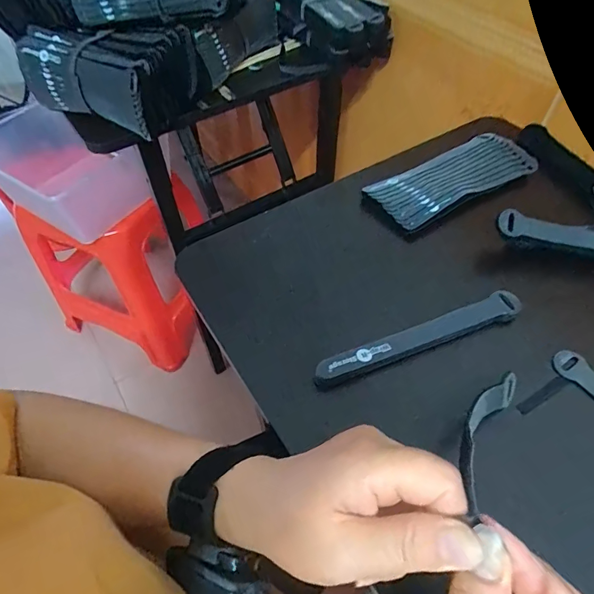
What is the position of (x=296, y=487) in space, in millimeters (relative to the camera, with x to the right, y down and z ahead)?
(0, 100, 220)

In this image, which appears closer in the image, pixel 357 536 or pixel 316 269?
pixel 357 536

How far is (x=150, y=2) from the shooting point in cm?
53.9

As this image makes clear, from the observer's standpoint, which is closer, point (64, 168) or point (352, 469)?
point (352, 469)

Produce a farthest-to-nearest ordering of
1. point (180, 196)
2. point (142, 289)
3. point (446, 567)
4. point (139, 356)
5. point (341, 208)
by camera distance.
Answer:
point (139, 356) → point (142, 289) → point (180, 196) → point (341, 208) → point (446, 567)

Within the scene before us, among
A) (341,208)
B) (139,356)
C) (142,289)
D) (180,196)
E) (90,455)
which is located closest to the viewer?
(90,455)

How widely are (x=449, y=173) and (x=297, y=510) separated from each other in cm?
41.2

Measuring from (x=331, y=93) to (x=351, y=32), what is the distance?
0.313 ft

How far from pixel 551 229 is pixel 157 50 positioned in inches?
19.58

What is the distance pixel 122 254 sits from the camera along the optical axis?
917mm

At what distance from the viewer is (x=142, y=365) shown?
114.6cm

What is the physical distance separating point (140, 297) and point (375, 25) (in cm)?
74.3

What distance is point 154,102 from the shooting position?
1.741 feet

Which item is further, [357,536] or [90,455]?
[90,455]

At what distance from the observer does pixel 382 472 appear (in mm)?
199

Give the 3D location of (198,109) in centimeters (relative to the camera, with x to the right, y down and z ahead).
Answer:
(-13.6, -26.0, 58.1)

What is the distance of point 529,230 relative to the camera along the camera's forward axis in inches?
16.14

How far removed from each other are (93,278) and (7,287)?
33.6 centimetres

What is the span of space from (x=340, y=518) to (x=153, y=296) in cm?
88.8

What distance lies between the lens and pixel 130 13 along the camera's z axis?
1.790 ft

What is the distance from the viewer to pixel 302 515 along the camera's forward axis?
20.4 cm

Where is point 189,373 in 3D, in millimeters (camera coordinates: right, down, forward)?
(-288, 204, 1120)

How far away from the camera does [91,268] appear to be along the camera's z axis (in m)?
1.251
